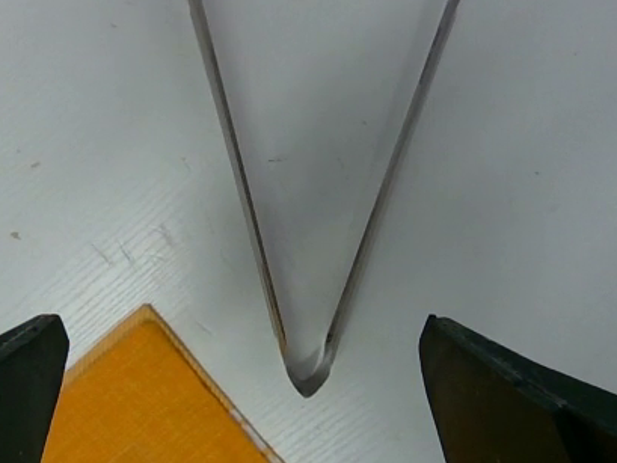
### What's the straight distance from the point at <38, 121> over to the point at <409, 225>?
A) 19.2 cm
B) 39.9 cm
A) 19.2 cm

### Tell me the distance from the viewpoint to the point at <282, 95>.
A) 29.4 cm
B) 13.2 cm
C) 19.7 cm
A) 29.4 cm

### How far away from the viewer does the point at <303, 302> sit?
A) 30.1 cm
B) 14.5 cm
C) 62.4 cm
A) 30.1 cm

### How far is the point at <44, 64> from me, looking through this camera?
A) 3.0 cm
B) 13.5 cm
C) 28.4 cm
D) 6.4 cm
C) 28.4 cm

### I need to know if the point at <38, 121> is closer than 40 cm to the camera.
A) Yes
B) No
A) Yes

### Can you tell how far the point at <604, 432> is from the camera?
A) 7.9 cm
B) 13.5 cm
A) 7.9 cm

